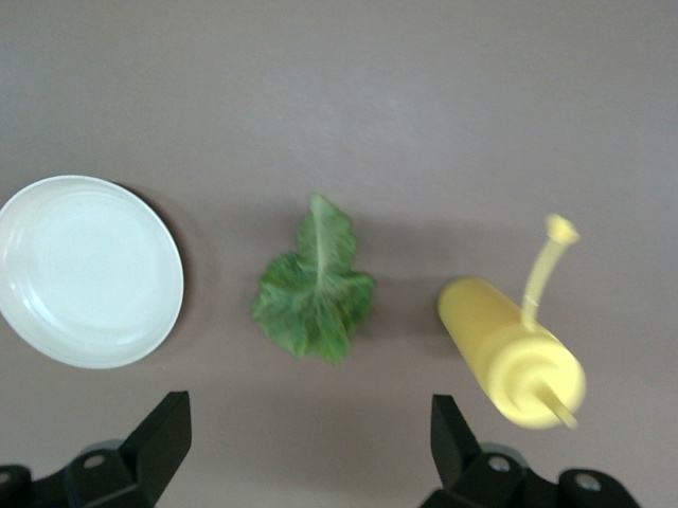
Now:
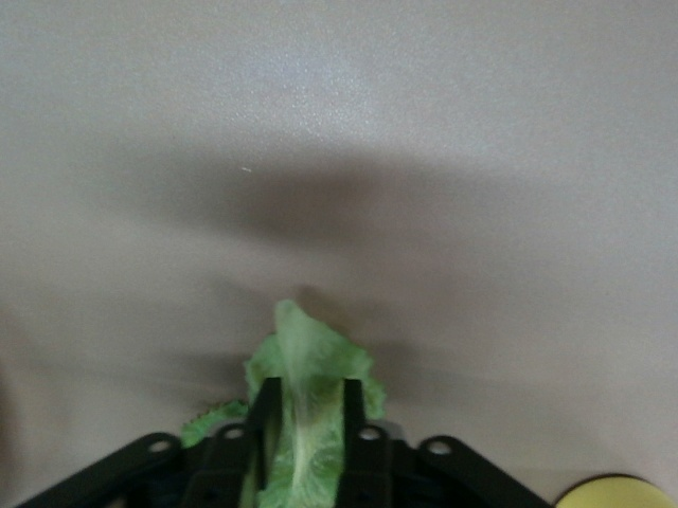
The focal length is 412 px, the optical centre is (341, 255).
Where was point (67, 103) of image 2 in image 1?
[220, 127]
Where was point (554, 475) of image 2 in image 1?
[439, 279]
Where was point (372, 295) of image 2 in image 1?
[346, 197]
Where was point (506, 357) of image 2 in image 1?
[407, 221]
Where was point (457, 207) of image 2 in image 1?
[377, 156]
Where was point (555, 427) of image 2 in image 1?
[435, 254]
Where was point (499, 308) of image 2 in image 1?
[401, 198]
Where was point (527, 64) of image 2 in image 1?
[397, 97]
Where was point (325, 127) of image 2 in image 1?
[321, 128]
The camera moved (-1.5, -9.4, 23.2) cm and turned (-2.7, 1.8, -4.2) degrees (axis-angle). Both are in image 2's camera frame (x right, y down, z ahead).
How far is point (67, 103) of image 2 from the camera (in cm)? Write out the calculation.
Match in image 1: (220, 127)
Lens distortion: small
With the camera's turn undone = (220, 127) rotated by (2.7, -1.8, 4.2) degrees = (214, 95)
Shift in x = 214 - 67 = 147 px
Pixels from centre = 214 - 341 = -127 px
Depth = (focal length * move right - pixels from centre * move ahead) / shift = (412 * (-1.5) - (-127) * 23.2) / 147 = (-618 - (-2946.4)) / 147 = 2328.4 / 147 = 15.8 cm
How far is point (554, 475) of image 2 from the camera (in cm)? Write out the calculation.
Match in image 1: (439, 279)
Lens distortion: small
With the camera's turn undone = (439, 279) rotated by (2.7, -1.8, 4.2) degrees = (424, 266)
Shift in y = 266 - 475 = -209 px
Pixels from centre = 266 - 255 = 11 px
Depth = (focal length * move down - pixels from centre * move ahead) / shift = (412 * (-9.4) - 11 * 23.2) / (-209) = (-3872.8 - 255.2) / (-209) = -4128 / (-209) = 19.8 cm
